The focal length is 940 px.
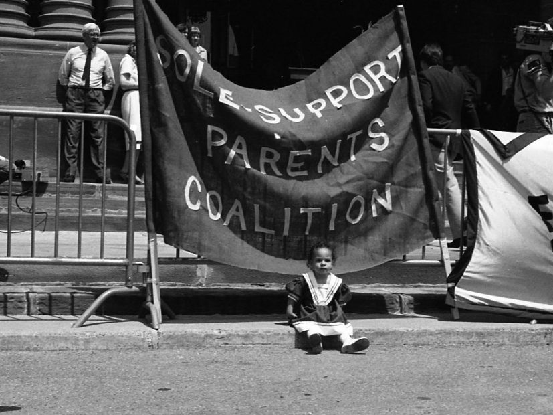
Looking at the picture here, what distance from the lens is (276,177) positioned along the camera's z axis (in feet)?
22.3

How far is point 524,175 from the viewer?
7.14 metres

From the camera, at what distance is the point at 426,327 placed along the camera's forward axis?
260 inches

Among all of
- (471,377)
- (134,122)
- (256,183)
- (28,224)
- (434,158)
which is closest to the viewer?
(471,377)

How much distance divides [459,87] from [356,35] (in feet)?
31.6

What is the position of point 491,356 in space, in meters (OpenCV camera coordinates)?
(1.40, 0.97, 6.13)

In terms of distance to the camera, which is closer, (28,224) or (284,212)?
(284,212)

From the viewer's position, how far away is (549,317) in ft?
22.9

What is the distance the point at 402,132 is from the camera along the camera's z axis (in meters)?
7.11

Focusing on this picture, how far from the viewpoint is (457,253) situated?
336 inches

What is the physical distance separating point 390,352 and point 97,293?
7.24 feet

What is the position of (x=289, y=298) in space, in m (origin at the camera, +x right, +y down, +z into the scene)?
(0.09, 0.62, 6.41)

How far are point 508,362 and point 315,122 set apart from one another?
7.29 feet

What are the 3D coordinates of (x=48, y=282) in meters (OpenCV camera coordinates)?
(-1.73, 0.57, 7.17)

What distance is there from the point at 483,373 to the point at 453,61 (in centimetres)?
1155

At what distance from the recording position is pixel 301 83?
7.10 meters

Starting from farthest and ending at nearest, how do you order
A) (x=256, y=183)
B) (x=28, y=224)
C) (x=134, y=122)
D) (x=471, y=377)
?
(x=134, y=122) > (x=28, y=224) > (x=256, y=183) > (x=471, y=377)

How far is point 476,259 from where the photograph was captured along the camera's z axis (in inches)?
275

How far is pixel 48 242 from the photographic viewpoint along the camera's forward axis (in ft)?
28.0

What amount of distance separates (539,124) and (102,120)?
572cm

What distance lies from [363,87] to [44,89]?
21.8 ft

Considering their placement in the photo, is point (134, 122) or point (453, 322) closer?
point (453, 322)

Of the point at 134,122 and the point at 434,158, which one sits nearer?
the point at 434,158
